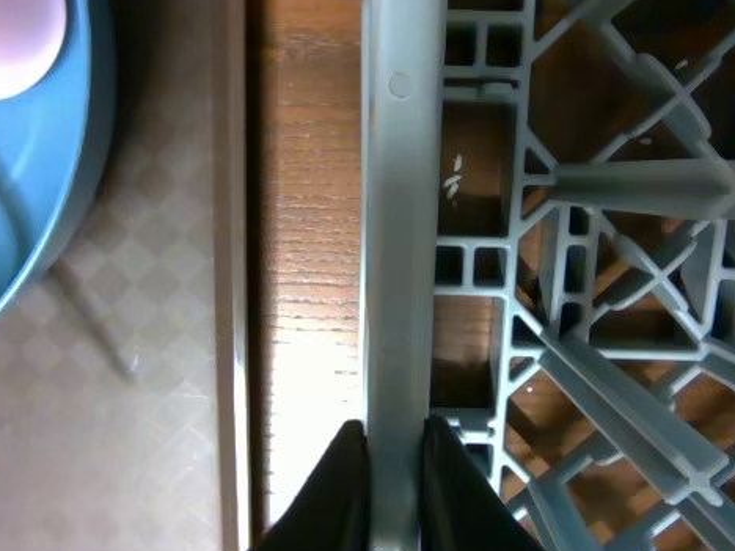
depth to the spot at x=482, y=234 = 17.3 cm
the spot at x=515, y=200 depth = 15.6 cm
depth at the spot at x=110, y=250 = 17.9 cm
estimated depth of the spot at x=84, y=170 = 13.3 cm
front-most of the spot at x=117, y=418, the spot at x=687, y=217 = the spot at x=687, y=217
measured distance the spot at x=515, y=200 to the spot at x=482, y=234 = 2.1 cm
